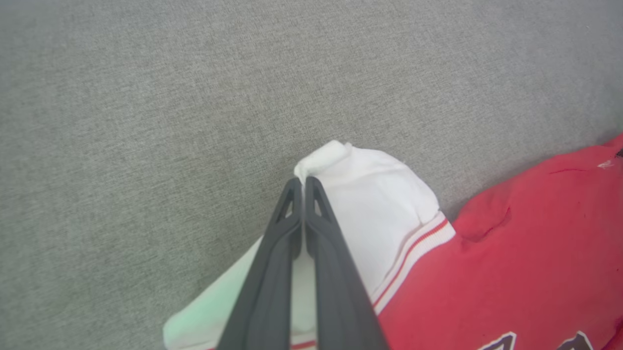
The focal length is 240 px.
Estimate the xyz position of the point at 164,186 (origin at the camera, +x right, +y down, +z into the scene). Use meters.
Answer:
(-0.084, 0.006, 0.139)

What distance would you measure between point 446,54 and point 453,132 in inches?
2.77

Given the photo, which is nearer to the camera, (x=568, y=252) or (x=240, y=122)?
(x=240, y=122)

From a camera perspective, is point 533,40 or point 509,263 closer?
point 509,263

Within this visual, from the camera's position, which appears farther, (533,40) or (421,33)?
(533,40)

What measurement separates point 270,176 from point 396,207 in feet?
0.260

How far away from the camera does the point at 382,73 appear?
7.17 inches

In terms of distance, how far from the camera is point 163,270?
13.2cm

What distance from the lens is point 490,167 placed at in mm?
189

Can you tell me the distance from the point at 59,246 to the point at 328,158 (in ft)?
0.496

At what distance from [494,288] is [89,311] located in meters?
0.258

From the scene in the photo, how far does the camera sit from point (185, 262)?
5.32 inches

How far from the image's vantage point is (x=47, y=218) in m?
0.125

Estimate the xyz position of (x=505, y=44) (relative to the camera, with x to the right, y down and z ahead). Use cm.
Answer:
(18.6, -12.5, 22.0)

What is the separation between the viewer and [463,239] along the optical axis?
0.177 metres

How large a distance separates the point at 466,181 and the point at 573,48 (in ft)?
0.779

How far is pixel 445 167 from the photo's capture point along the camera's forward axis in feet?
0.589

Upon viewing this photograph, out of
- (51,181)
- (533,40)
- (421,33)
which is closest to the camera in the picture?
(51,181)

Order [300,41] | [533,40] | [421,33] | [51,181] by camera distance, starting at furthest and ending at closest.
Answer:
[533,40], [421,33], [300,41], [51,181]

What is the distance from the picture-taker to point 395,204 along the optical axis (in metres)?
0.148

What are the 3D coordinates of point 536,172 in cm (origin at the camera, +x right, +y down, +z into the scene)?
(19.0, -0.2, 19.8)

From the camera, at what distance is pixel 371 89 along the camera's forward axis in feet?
0.581

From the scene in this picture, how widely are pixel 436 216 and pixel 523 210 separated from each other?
0.093m
